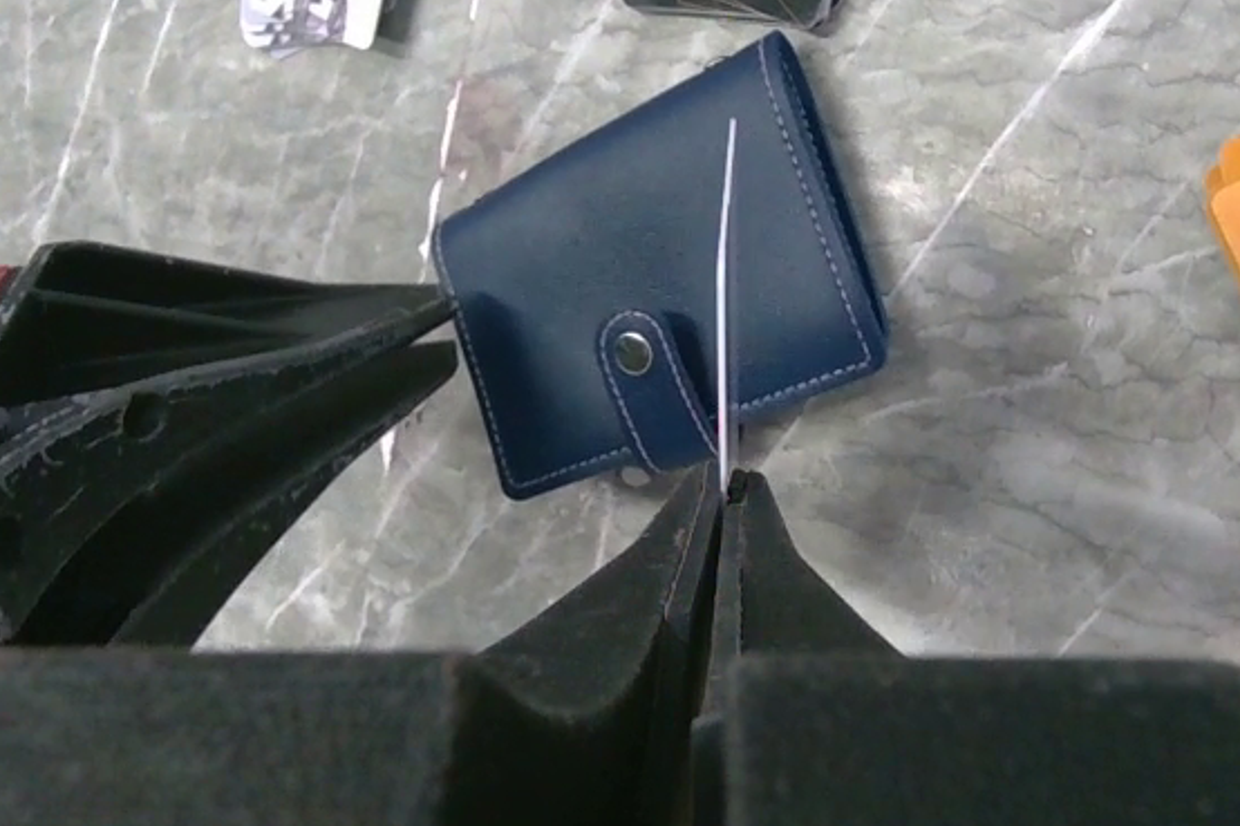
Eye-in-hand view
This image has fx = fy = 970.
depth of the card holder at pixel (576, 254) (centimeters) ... 23
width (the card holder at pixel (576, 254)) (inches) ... 3
